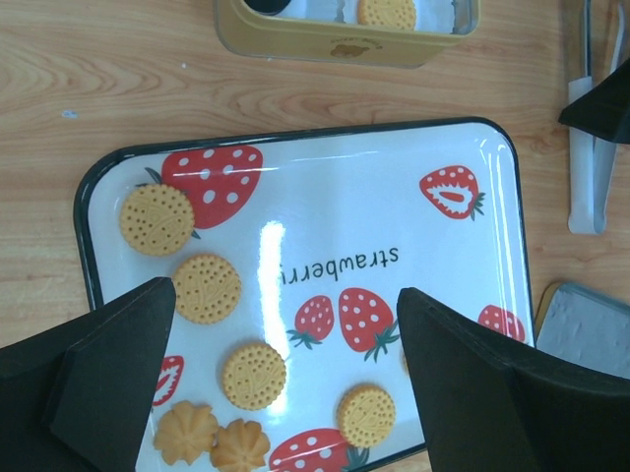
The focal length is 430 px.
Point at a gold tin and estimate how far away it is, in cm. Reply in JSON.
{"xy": [253, 33], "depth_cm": 28.0}
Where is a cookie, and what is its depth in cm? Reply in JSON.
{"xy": [157, 213], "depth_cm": 27.9}
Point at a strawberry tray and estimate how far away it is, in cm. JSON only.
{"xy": [349, 213], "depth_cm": 33.5}
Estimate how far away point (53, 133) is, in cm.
27.0
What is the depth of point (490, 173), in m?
0.374
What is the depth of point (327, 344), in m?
0.331
